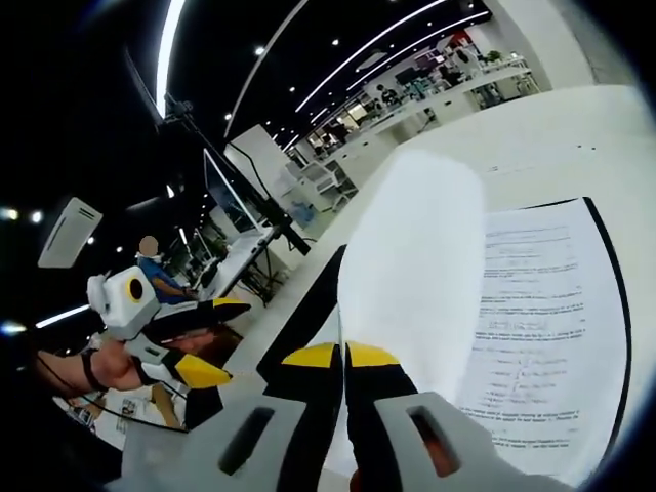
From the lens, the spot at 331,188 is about 3.2 m away.
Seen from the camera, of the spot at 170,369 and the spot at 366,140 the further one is the spot at 366,140.
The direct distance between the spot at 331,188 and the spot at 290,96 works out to 2.9 m.
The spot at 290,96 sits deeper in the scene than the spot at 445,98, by 2.5 m.
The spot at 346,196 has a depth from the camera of 3.3 m.
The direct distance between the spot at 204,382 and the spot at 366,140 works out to 2.7 m.
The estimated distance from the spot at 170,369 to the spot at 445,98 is 2.5 m.
